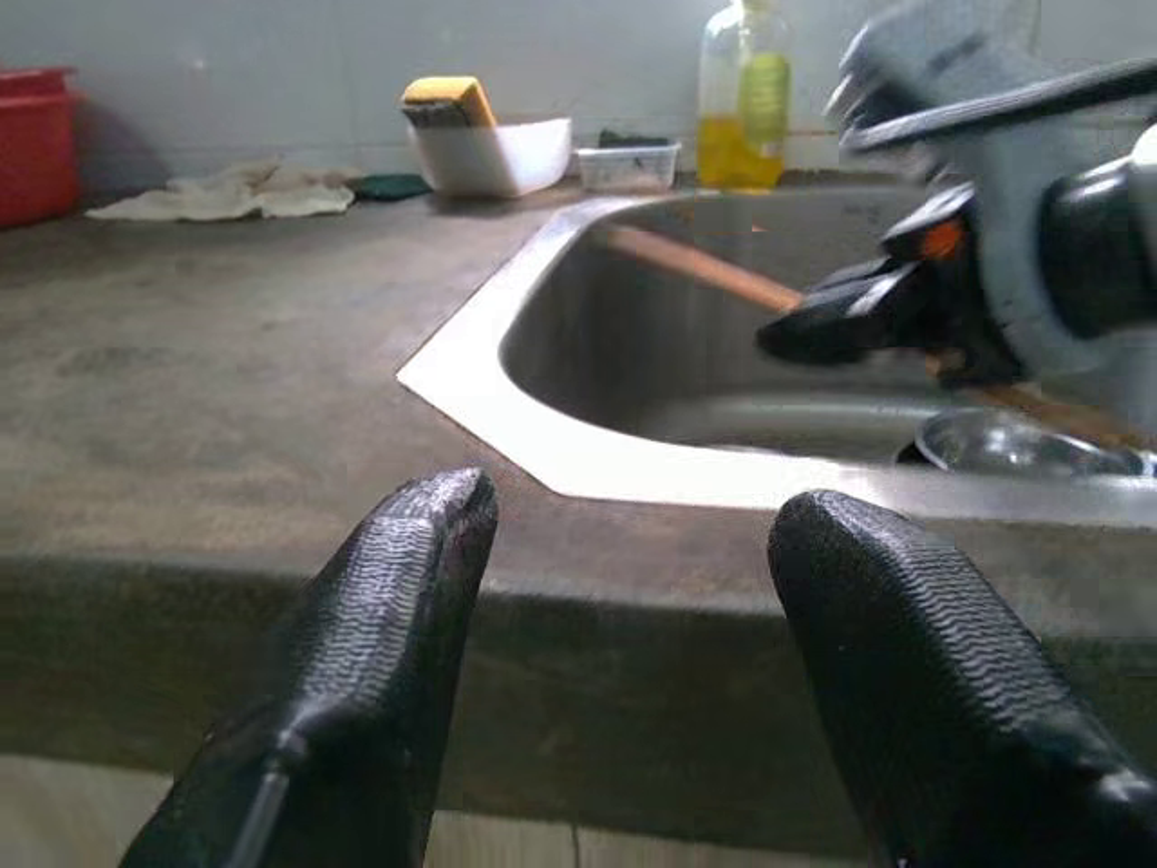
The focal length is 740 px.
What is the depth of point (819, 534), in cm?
9.0
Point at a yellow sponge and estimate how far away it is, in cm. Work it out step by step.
Pixel: (443, 100)
Endpoints: (402, 102), (487, 100)
Apparent size = √((487 − 402)² + (102 − 100)²) = 85 px
Actual size ≈ 6.5 cm
Distance = focal length × actual size / apparent size = 740 × 6.5 / 85 = 56.6 cm
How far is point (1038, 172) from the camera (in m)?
0.193
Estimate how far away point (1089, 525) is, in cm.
15.3
